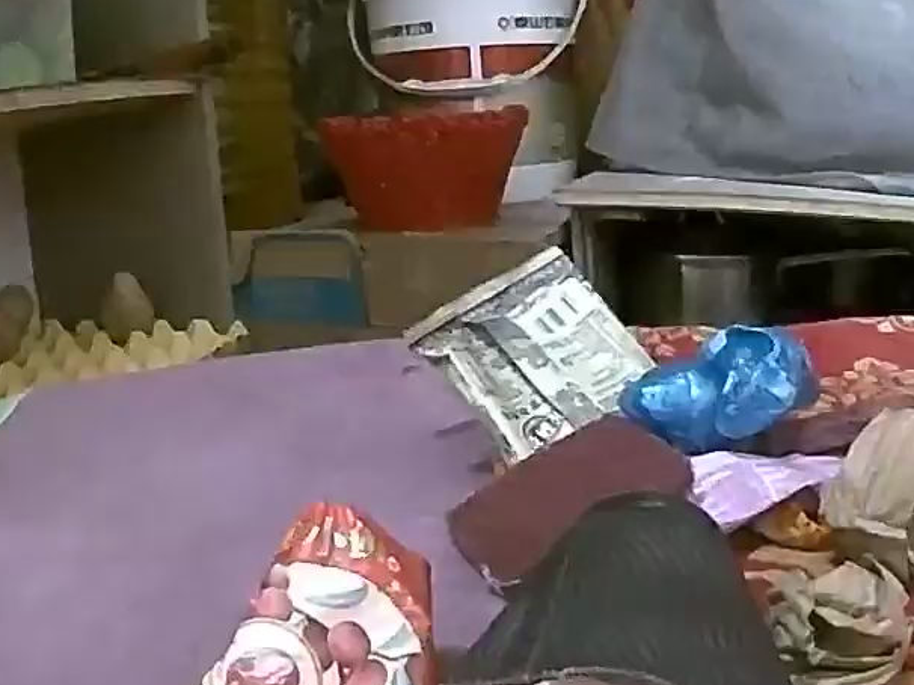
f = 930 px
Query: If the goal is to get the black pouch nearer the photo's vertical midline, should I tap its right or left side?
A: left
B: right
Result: B
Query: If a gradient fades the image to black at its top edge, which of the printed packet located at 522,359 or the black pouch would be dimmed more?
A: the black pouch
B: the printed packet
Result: B
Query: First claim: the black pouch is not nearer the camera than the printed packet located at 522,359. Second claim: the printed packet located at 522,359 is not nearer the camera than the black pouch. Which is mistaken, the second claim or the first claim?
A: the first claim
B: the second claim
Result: A
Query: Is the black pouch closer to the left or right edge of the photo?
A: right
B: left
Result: A
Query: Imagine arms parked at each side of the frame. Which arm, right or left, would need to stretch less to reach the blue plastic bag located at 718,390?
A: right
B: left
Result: A
